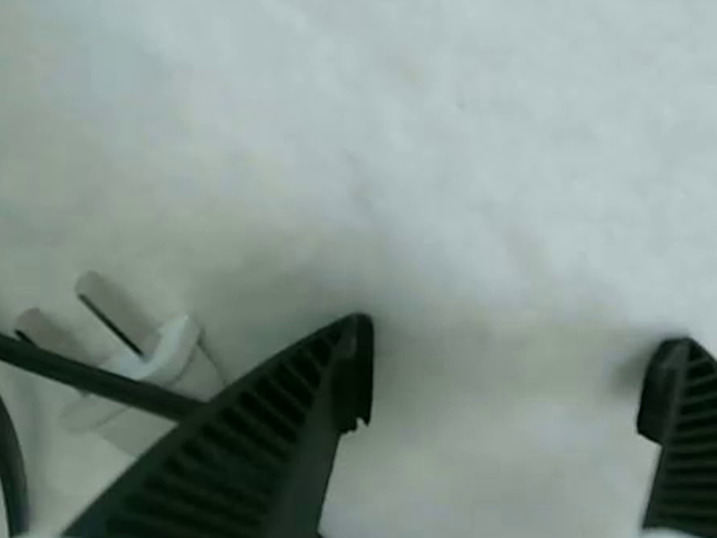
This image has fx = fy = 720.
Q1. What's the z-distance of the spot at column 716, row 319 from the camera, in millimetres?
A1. The camera sees the spot at column 716, row 319 at a depth of 135 millimetres.

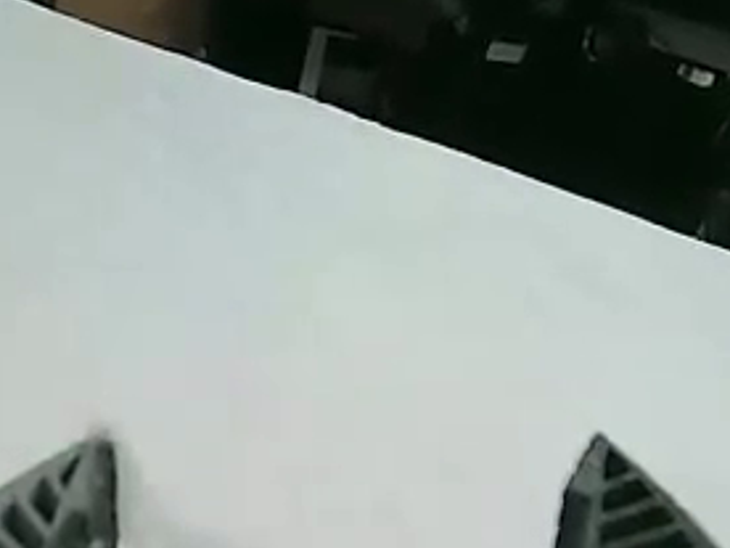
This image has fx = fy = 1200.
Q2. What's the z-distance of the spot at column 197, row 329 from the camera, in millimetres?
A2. The camera sees the spot at column 197, row 329 at a depth of 303 millimetres.

